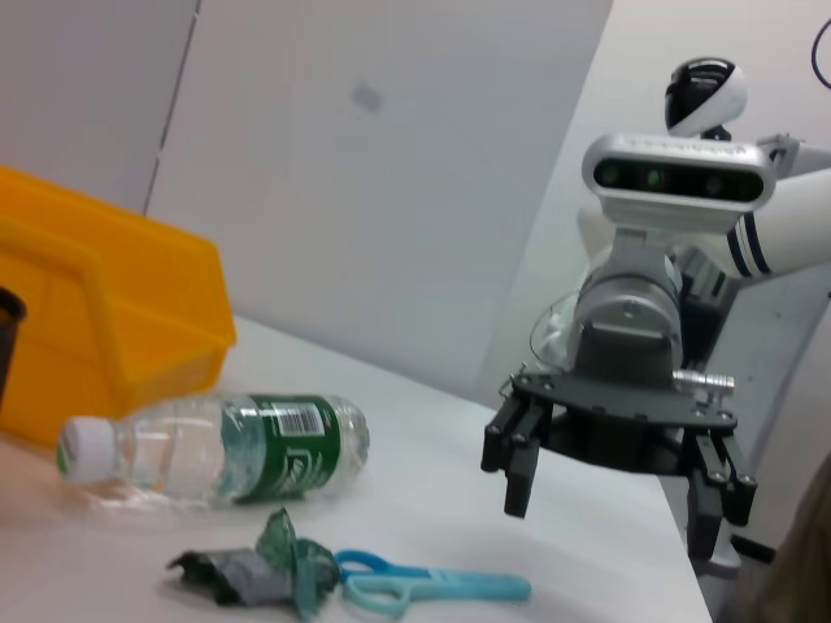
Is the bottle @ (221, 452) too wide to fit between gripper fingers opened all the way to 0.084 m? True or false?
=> False
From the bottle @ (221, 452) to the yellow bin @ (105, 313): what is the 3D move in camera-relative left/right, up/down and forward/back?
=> Left by 0.058 m, up by 0.073 m, back by 0.005 m
